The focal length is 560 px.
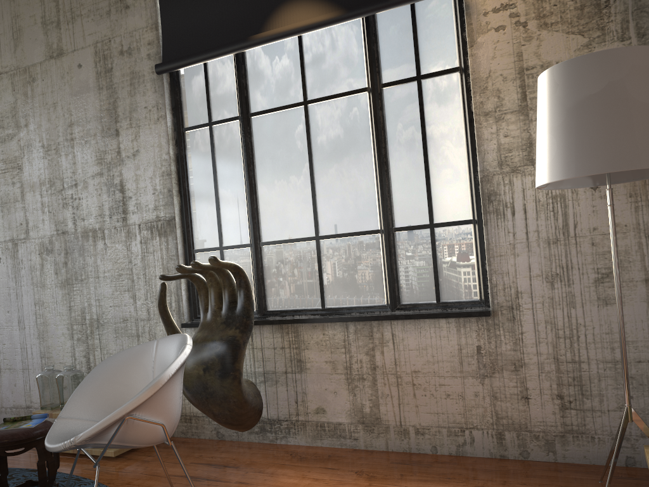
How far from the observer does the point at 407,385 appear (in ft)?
12.9

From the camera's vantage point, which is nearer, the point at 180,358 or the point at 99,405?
the point at 180,358

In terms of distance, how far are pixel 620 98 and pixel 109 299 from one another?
4.29m

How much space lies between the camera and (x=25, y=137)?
215 inches

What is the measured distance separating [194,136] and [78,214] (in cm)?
141

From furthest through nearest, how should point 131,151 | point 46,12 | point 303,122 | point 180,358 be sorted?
1. point 46,12
2. point 131,151
3. point 303,122
4. point 180,358

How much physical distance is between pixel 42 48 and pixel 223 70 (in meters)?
2.02

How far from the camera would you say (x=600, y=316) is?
134 inches

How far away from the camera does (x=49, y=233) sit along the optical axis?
537 cm

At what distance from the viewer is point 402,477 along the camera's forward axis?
11.5ft

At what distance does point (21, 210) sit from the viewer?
5519mm

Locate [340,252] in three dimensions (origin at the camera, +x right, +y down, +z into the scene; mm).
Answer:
(122, -67, 4225)

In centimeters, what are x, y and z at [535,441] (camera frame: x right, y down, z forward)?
(135, 114, 359)

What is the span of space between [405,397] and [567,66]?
2.34 metres

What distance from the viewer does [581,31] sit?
3.39 m

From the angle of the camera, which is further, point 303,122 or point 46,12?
point 46,12

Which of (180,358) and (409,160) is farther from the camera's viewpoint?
(409,160)

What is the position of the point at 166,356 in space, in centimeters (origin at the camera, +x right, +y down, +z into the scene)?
(-94, 57, 335)

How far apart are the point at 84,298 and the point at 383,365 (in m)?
2.93

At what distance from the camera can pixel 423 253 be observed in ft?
13.0

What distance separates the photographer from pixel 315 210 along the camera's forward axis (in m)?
4.29

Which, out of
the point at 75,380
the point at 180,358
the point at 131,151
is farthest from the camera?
the point at 131,151

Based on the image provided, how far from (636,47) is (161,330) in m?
3.94
